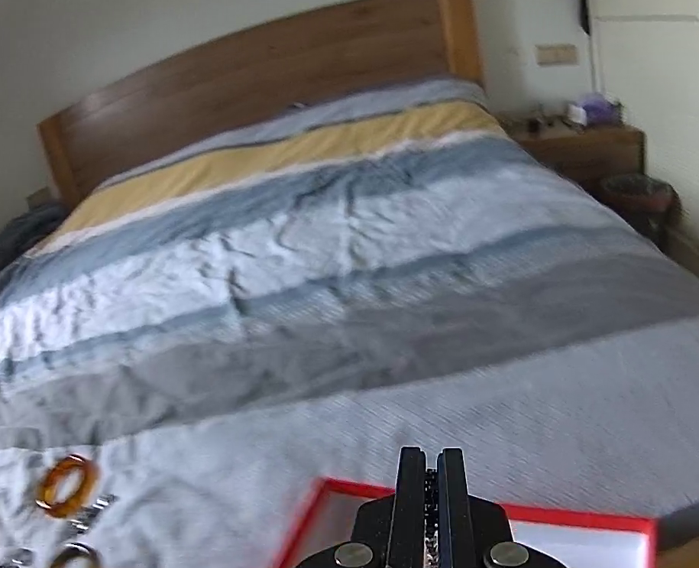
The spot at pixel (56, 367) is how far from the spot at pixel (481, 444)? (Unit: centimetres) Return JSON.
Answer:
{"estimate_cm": 65.0}
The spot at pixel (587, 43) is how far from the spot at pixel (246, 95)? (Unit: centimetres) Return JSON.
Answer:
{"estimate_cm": 137.9}
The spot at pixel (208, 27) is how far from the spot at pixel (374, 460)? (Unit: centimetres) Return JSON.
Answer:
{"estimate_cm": 183.2}
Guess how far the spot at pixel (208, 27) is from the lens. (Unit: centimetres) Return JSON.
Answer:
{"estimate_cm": 162.2}
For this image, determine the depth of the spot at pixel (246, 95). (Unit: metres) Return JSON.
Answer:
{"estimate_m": 1.697}
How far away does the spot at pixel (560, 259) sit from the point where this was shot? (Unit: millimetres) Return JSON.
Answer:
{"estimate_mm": 521}
